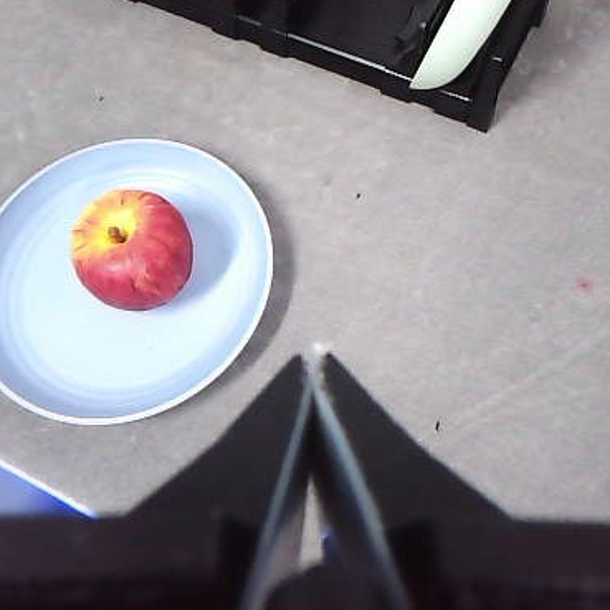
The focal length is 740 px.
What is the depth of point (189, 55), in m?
0.584
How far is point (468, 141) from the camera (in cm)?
53.0
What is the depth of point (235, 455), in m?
0.092
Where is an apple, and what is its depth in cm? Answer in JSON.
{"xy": [131, 240], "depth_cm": 43.4}
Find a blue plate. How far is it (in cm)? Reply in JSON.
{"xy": [83, 362], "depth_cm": 47.0}
